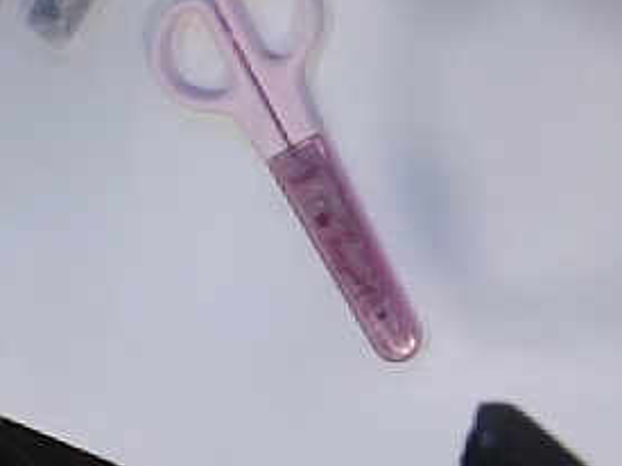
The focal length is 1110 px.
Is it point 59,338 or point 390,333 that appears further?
point 59,338

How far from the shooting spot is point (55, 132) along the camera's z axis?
347mm

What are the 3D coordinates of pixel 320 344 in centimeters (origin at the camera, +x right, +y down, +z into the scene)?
(0.3, 3.3, 33.4)

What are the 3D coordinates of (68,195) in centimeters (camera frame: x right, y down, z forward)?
(-7.7, -1.2, 34.9)

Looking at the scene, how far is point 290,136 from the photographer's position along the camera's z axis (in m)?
0.325

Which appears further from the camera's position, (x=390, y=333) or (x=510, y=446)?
(x=390, y=333)

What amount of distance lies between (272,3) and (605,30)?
0.300 feet

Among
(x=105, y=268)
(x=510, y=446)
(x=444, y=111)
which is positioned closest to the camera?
(x=510, y=446)

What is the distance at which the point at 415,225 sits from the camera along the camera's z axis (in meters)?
0.321

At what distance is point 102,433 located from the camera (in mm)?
358

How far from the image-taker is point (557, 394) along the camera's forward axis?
31.8 cm

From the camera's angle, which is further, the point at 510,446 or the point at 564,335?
the point at 564,335

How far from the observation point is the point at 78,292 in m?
0.354

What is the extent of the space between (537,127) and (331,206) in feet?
0.199

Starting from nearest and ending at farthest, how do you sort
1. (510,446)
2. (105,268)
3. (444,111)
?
(510,446)
(444,111)
(105,268)

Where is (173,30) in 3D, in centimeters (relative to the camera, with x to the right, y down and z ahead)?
(-4.2, -6.1, 33.1)

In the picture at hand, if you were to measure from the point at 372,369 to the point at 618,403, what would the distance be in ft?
0.222

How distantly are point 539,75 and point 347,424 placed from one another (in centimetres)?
11.5

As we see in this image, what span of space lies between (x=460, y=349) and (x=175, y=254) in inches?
3.56

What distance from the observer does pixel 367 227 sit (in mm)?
324

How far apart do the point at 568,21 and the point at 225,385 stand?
0.480 feet

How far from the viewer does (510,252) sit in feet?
1.035

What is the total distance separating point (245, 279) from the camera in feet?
1.108
